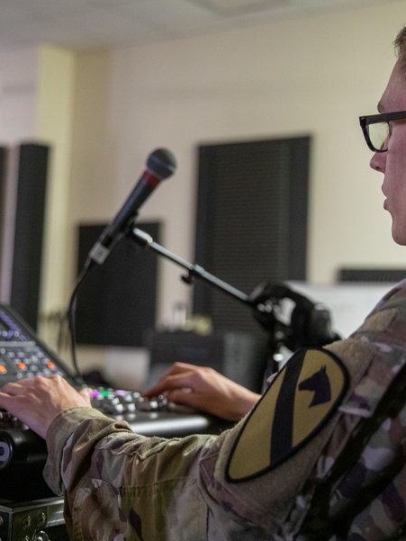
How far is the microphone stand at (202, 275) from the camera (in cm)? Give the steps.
Opposite edges: (130, 226), (281, 360)
Real span parallel to the image plane ≈ 40.0 cm
Span in pixels = √((281 - 130)² + (360 - 226)²) = 202 px
Focal length ≈ 870 px
Distance = focal length × real span / span in pixels = 870 × 40.0 / 202 = 172.3 cm
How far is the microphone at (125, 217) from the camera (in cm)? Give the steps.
Opposite edges: (167, 148), (85, 269)
Real span parallel to the image plane ≈ 27.2 cm
Span in pixels = √((167 - 85)² + (269 - 148)²) = 146 px
Distance = focal length × real span / span in pixels = 870 × 27.2 / 146 = 162.1 cm
